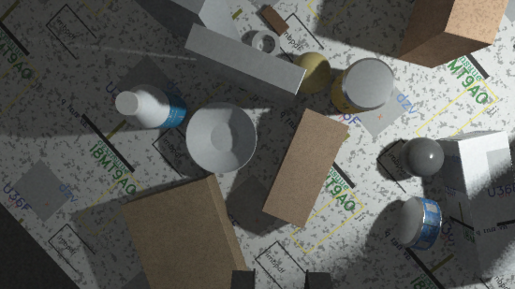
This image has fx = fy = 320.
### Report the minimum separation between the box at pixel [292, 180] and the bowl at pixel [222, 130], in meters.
0.05 m

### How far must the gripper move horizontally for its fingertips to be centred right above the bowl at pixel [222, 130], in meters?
0.11 m

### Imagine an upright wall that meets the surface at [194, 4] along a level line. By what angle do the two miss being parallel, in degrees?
90 deg

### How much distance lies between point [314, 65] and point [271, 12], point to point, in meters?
0.13 m

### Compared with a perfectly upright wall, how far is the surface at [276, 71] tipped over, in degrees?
90 deg

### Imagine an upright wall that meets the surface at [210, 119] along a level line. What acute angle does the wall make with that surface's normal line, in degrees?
43 deg

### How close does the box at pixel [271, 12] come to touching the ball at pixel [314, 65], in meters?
0.05 m

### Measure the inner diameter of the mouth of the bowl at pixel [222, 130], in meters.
0.12 m

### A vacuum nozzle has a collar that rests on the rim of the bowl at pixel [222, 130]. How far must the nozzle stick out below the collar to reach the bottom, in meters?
0.04 m

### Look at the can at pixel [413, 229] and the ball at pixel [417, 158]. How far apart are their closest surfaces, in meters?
0.03 m

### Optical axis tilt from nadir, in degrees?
5 deg

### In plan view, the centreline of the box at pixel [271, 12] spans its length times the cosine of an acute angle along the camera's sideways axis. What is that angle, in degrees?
49 deg

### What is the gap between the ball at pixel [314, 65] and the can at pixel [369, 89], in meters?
0.01 m

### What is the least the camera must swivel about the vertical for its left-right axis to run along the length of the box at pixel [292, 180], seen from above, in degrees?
67 deg

